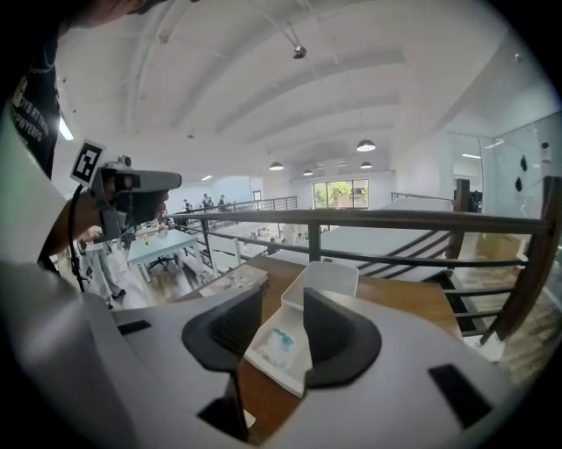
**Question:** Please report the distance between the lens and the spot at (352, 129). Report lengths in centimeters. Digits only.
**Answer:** 412.3

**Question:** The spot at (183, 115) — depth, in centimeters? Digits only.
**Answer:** 249.4

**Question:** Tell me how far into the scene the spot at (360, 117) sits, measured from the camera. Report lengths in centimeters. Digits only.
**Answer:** 338.0

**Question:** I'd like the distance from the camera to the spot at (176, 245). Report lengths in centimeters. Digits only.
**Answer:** 124.6

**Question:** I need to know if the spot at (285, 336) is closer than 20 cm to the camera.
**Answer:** No.

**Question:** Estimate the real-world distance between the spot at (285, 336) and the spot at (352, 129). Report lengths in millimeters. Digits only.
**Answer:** 6098

